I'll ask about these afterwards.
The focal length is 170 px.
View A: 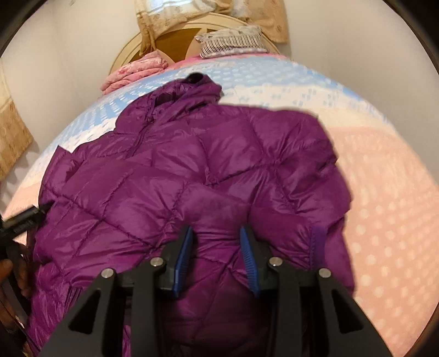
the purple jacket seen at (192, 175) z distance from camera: 15.7 cm
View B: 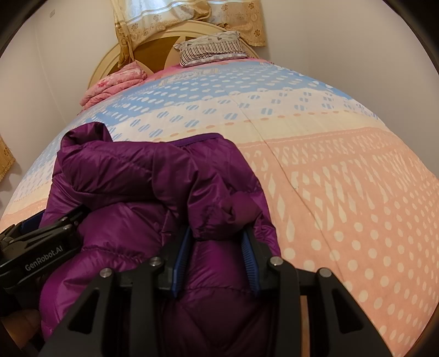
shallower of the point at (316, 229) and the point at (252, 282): the point at (252, 282)
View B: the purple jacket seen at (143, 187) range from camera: 10.1 cm
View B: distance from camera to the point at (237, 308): 7.0 cm
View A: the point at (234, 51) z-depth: 99.0 cm
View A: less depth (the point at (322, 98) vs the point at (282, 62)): the point at (322, 98)
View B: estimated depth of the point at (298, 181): 15.8 cm
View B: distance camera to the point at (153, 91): 56.3 cm
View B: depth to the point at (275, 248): 10.1 cm
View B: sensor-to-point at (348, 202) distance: 12.6 cm
